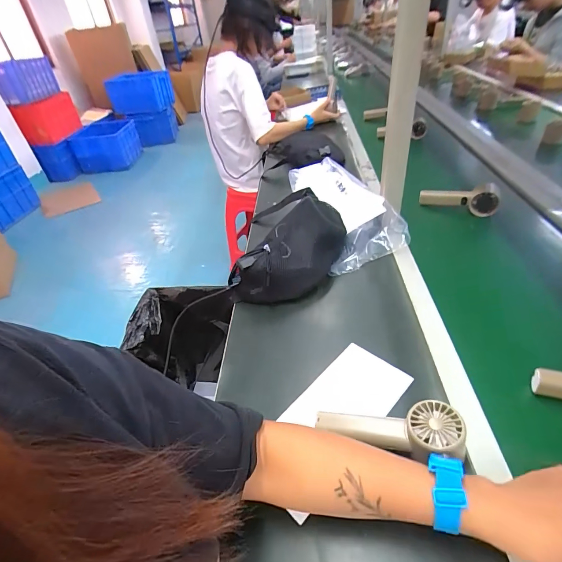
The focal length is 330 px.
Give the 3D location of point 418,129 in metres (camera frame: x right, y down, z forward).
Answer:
(0.441, -0.487, 1.076)

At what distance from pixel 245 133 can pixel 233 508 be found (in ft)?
4.771

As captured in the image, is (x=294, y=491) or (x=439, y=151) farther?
(x=439, y=151)

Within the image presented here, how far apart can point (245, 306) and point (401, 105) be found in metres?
0.451

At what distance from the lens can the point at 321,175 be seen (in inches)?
32.10

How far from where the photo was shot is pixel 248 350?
0.547 metres

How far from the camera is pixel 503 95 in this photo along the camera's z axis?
1.253m

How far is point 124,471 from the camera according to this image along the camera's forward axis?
0.604 feet

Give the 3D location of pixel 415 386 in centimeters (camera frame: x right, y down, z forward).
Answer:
(17.6, 13.8, 43.9)

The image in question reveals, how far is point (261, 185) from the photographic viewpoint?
42.71 inches

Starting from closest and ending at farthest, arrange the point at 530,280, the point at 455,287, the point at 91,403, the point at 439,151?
the point at 91,403
the point at 530,280
the point at 455,287
the point at 439,151

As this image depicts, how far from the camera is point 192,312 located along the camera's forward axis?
2.929 feet

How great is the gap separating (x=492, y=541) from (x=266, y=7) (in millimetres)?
1468

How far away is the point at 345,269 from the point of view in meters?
0.639

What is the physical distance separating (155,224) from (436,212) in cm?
203.3

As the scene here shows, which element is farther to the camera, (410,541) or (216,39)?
(216,39)

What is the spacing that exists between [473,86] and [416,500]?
1760 millimetres

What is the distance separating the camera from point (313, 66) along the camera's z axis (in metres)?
2.243

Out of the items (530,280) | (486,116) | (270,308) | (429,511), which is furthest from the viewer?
(486,116)

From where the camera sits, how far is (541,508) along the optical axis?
26.6 cm

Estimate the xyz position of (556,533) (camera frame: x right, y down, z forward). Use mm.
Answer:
(210, 193, 256)

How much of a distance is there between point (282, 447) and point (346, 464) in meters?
0.059

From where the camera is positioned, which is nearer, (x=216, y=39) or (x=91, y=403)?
(x=91, y=403)
